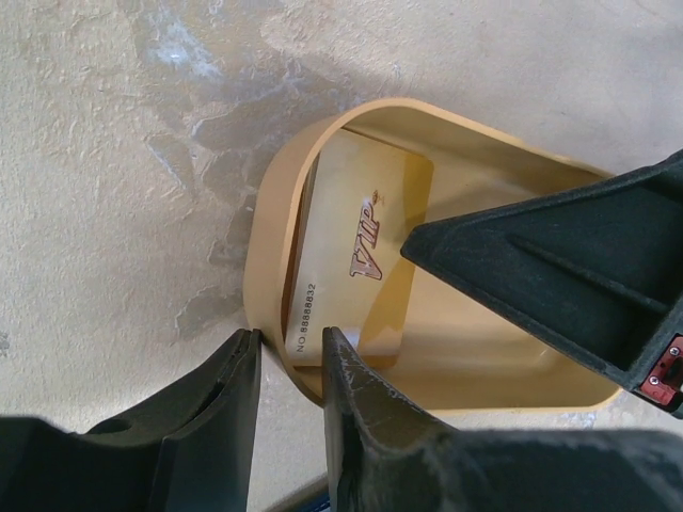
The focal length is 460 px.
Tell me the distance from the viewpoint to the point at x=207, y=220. 6.3 inches
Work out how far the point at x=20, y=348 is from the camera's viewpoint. 5.3 inches
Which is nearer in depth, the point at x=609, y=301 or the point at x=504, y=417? The point at x=609, y=301
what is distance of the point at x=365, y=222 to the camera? 7.2 inches
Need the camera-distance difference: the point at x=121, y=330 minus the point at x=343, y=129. -0.9 inches
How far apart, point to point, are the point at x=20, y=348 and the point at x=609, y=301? 7.2 inches
